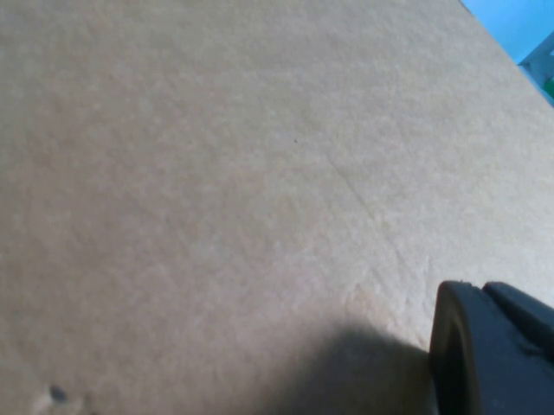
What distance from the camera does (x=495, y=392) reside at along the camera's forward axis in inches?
2.87

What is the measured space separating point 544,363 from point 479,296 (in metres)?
0.025

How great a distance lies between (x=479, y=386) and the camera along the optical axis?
7.4 cm

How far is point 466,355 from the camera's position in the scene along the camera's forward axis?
0.282 ft

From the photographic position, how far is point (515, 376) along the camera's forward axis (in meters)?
0.078

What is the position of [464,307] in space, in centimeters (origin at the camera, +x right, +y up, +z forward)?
(3.6, -1.8, 10.0)

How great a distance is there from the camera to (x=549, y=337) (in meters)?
0.089

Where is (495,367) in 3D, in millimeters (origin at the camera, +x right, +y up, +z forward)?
(34, -23, 80)

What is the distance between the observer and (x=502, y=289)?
0.351ft

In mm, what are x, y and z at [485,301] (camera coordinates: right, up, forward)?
(42, -17, 104)

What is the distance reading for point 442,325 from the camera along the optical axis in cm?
10.7

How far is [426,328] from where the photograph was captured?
12.3 centimetres

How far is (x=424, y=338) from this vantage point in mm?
122
